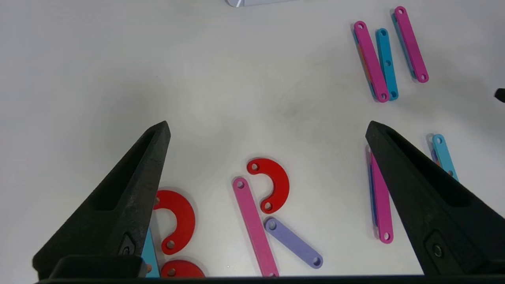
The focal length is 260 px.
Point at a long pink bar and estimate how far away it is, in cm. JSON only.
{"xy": [365, 45], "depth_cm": 38.3}
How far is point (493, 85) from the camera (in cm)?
43.5
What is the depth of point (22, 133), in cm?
27.7
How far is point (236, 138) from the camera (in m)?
0.324
